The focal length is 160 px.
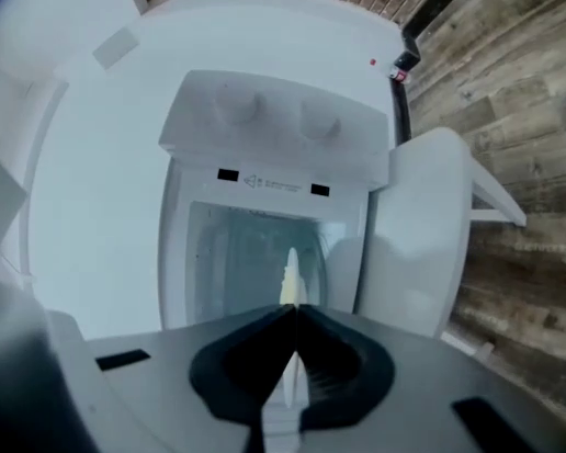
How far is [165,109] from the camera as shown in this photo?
1.493 feet

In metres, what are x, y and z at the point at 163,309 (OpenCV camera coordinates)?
(-0.134, 0.093, 0.156)

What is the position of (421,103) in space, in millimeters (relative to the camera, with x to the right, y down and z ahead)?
(576, -522, 452)

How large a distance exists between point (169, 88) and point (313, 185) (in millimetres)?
727

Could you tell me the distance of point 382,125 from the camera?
0.489ft

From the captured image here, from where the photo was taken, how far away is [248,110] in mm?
122

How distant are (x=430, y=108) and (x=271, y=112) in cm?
75.1

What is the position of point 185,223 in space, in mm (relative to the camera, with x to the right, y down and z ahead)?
(-100, -3, 161)

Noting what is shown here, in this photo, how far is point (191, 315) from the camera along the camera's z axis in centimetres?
16.8

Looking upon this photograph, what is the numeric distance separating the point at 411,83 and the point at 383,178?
846 mm

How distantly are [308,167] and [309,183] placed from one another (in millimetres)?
25

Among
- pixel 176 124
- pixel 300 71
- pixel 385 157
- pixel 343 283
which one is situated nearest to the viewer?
pixel 176 124

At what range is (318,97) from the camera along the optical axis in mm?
134

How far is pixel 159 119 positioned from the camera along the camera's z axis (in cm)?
45.5

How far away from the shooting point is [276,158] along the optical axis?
0.140m

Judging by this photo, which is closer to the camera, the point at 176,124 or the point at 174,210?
the point at 176,124

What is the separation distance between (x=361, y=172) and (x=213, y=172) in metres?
0.152

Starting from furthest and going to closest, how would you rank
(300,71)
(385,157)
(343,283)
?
1. (300,71)
2. (343,283)
3. (385,157)

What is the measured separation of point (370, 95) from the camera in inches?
20.13

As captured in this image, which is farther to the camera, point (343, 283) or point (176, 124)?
point (343, 283)

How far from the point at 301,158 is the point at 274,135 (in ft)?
0.103

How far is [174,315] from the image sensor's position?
0.531 feet
